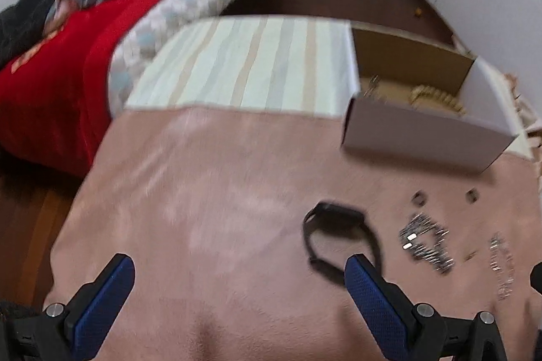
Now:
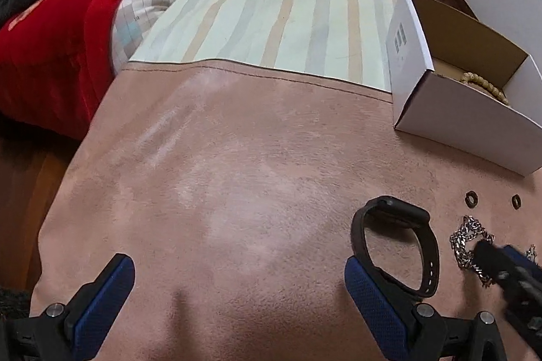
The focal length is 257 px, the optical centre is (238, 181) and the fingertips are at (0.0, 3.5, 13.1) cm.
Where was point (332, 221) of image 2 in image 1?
[286, 227]
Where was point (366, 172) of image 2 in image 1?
[316, 186]
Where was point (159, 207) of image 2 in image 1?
[151, 225]
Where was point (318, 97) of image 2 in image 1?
[276, 127]
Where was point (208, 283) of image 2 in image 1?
[191, 284]
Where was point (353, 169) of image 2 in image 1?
[304, 184]
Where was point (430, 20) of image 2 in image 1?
[374, 48]
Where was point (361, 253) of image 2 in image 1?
[307, 250]
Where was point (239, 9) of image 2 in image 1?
[214, 56]
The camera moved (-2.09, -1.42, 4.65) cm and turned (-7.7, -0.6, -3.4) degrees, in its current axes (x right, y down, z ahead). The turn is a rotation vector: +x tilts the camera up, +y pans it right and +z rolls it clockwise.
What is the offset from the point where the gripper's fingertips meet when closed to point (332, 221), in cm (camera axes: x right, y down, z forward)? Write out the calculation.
Same point in image 1: (286, 227)
Lens distortion: small
With the camera's turn undone = (286, 227) rotated by (7.7, 0.6, 3.4) degrees = (286, 195)
Shift in x = 286 − 332 = -46 px
Pixels from centre = 286 − 238 = 48 px
Depth = (focal length × move right − pixels from centre × move ahead) ÷ shift = (257 × (-2.09) − 48 × 4.65) ÷ (-46) = (-537.13 − 223.2) ÷ (-46) = -760.33 ÷ (-46) = 16.5 cm
Right of the camera ≈ 6.4 cm
Down from the camera ≈ 2.7 cm
From the fingertips = (right, down, depth) − fingertips = (6.4, 2.7, 16.5) − (0.0, 3.5, 13.1) = (6.4, -0.8, 3.4) cm
Between the fingers? no
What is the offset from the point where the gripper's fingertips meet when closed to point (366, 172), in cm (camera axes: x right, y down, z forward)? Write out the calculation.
Same point in image 1: (316, 186)
Lens distortion: too large to triangulate
Depth ≈ 16.6 cm
Right of the camera ≈ 9.1 cm
Down from the camera ≈ -0.6 cm
From the fingertips = (right, down, depth) − fingertips = (9.1, -0.6, 16.6) − (0.0, 3.5, 13.1) = (9.1, -4.1, 3.5) cm
Between the fingers? no
